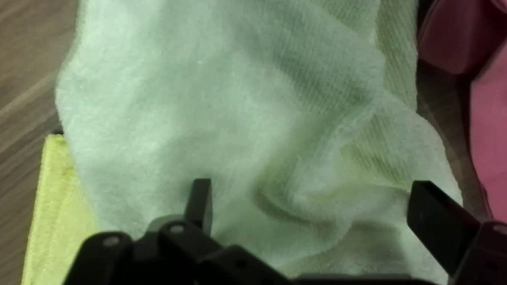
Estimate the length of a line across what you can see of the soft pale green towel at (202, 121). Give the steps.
True size ≈ 17.7 cm
Opposite edges: (61, 121), (427, 121)
Apparent size = 427 - 61 = 366 px
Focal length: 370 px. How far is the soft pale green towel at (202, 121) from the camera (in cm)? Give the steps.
Depth = focal length * true size / apparent size = 370 * 17.7 / 366 = 17.9 cm
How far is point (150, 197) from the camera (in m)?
0.168
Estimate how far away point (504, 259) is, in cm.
9.4
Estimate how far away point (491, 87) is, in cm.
18.4
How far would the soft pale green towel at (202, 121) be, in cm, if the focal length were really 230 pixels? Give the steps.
Depth = focal length * true size / apparent size = 230 * 17.7 / 366 = 11.1 cm
